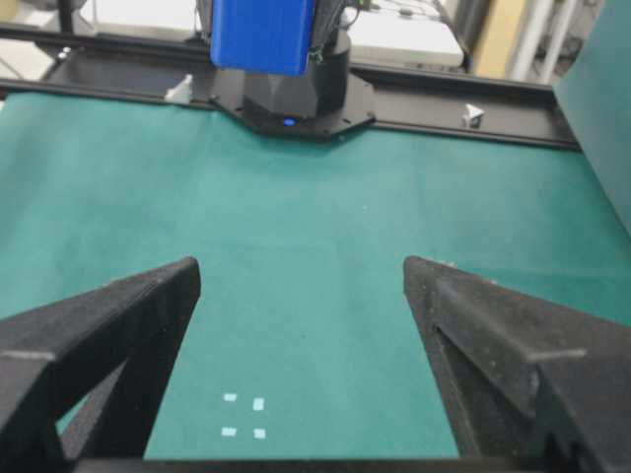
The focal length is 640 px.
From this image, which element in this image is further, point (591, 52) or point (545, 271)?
point (591, 52)

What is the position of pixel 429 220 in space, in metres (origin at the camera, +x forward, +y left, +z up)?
(0.587, -0.110, 0.023)

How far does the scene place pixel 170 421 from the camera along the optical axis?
390mm

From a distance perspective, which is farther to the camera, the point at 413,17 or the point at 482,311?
the point at 413,17

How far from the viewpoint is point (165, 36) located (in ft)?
2.96

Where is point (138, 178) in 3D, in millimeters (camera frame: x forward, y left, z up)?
(589, 157, 61)

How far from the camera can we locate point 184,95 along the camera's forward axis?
2.285 ft

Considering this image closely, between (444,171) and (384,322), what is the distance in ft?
0.78

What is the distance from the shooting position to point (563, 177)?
0.67 m

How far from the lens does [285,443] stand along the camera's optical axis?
1.270 feet

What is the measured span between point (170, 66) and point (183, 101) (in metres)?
0.09

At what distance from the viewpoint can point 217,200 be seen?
0.57 m

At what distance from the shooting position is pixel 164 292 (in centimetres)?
13.0

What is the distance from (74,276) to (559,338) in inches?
17.34

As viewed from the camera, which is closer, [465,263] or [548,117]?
[465,263]

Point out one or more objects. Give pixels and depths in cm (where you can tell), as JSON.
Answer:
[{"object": "designated position", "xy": [244, 417], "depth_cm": 39.8}, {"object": "black rail", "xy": [463, 94], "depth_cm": 79.6}, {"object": "blue block", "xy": [263, 36]}]

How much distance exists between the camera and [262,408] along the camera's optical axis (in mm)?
405

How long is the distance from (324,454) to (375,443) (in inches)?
1.30
